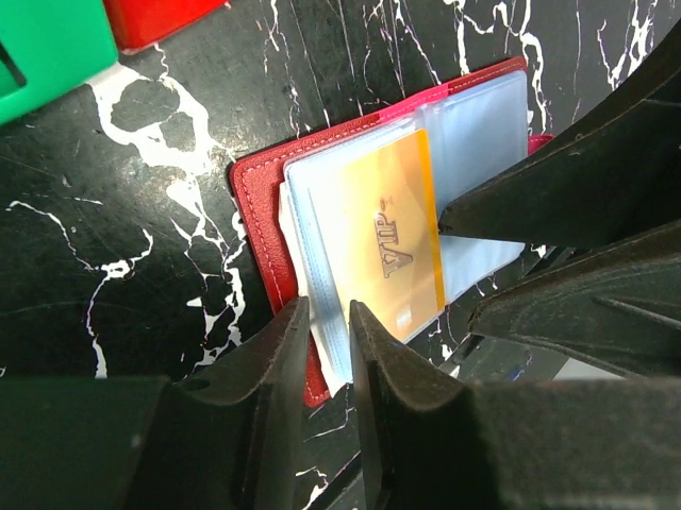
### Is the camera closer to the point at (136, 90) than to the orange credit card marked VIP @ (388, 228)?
Yes.

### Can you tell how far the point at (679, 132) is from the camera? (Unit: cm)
14.8 centimeters.

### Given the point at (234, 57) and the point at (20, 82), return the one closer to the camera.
The point at (20, 82).

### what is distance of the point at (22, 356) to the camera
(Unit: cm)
10.2 centimeters.

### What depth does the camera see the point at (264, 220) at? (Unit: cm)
13.2 centimeters.

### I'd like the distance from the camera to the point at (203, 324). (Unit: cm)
13.2 centimeters.

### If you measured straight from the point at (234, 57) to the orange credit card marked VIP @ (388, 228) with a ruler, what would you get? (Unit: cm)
7.9 centimeters.

